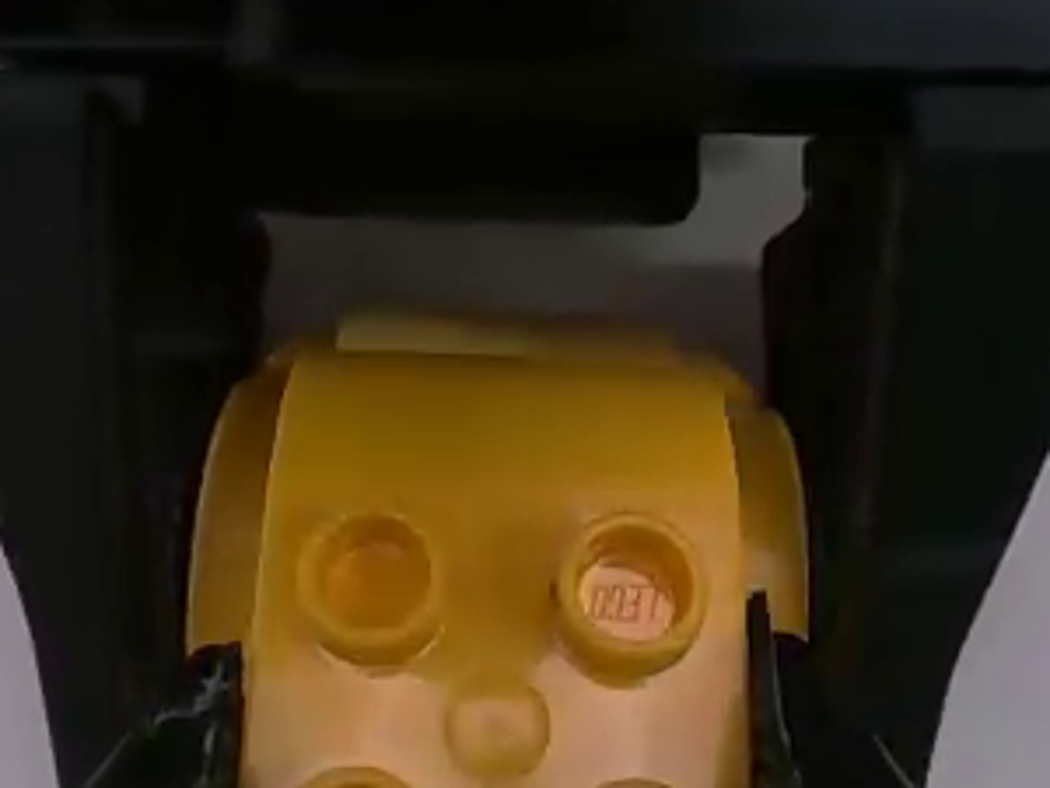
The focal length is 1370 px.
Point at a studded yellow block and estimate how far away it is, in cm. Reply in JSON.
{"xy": [481, 544], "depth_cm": 9.2}
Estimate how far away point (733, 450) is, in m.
0.103
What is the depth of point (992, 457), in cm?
10.1
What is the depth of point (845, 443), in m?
0.104
